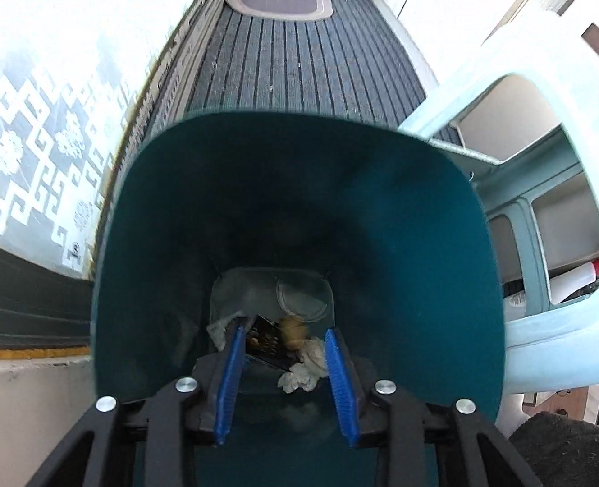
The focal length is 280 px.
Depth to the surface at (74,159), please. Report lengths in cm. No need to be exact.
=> 18 cm
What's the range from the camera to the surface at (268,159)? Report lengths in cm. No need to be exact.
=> 18 cm
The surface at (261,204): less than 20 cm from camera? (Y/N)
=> N
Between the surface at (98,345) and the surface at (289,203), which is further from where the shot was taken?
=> the surface at (289,203)
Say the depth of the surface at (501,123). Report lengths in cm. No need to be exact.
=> 46 cm
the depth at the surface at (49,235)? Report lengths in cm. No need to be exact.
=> 15 cm
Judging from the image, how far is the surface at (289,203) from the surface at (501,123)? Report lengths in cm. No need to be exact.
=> 57 cm
